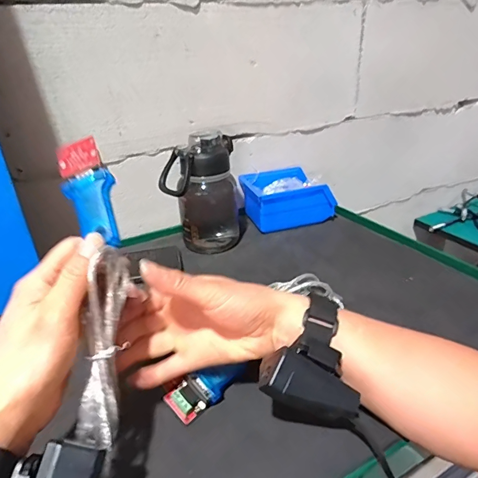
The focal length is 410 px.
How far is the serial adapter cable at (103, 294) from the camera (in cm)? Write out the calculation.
Edge pixels: (88, 136), (107, 450)
Physical size ≈ 21.8 cm
Size in pixels = √((107 - 88)² + (450 - 136)²) = 315 px
Depth = focal length × physical size / size in pixels = 410 × 21.8 / 315 = 28.4 cm
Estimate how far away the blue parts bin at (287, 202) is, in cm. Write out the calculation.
Edge pixels: (244, 209), (332, 192)
Physical size ≈ 15.1 cm
Size in pixels = √((332 - 244)² + (209 - 192)²) = 90 px
Depth = focal length × physical size / size in pixels = 410 × 15.1 / 90 = 68.8 cm
